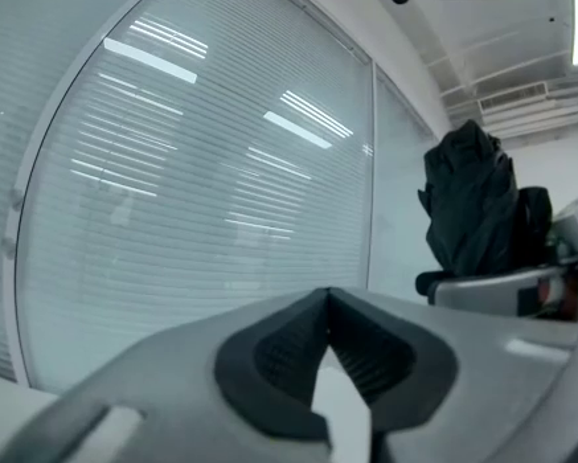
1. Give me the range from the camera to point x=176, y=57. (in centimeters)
50.4 centimeters
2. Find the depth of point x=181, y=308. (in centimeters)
60.6 centimeters
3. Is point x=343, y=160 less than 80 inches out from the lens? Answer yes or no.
yes
